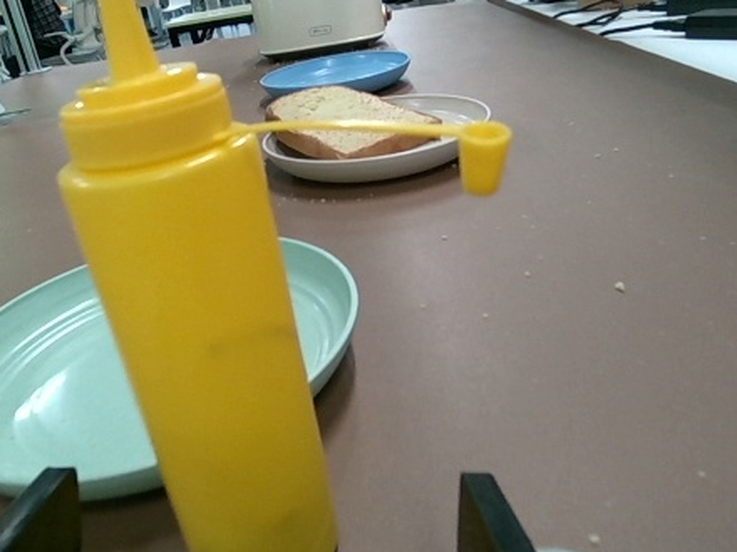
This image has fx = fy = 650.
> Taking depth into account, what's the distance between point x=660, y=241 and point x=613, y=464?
Approx. 7.0 inches
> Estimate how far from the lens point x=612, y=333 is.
Approx. 11.6 inches
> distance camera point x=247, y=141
Approx. 5.6 inches
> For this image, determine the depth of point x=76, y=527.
Approx. 5.8 inches
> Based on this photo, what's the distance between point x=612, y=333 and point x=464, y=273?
Approx. 3.5 inches
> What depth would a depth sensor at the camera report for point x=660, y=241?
Approx. 14.4 inches
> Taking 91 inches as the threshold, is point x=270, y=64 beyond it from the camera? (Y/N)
N
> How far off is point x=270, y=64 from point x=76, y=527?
Approx. 41.3 inches
